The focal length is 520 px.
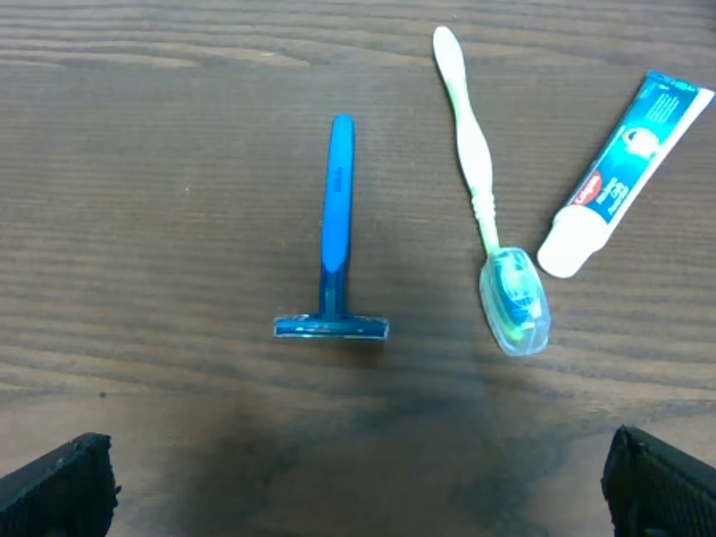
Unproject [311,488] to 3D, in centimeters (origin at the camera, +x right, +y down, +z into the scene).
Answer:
(-1.5, 7.4, 17.1)

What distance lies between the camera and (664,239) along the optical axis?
22.2 cm

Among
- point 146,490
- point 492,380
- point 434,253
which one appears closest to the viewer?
point 146,490

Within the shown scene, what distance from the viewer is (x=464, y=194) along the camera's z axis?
0.234 meters

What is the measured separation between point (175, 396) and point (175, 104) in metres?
0.155

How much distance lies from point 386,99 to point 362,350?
13.7cm

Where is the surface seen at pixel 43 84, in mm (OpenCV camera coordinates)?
(-168, -98, 272)

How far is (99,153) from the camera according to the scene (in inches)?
9.71

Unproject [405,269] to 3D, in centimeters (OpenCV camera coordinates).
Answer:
(2.0, 0.0, 21.4)

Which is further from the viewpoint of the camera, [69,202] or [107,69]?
[107,69]

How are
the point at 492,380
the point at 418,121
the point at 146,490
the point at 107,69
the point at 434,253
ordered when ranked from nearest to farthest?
the point at 146,490 < the point at 492,380 < the point at 434,253 < the point at 418,121 < the point at 107,69

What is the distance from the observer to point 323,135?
25.3 cm

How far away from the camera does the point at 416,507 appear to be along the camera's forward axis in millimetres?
168

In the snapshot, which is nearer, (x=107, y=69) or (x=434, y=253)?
(x=434, y=253)

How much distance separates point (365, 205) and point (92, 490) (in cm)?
16.6

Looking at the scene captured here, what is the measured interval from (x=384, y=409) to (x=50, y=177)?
0.189 meters

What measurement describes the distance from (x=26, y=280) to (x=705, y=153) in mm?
312

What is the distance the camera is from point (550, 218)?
22.7 cm

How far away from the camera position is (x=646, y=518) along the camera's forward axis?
8.3cm

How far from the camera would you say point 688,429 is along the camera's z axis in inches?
7.13

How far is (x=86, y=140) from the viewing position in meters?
0.251

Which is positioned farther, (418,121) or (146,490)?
(418,121)

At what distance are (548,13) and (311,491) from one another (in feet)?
0.941
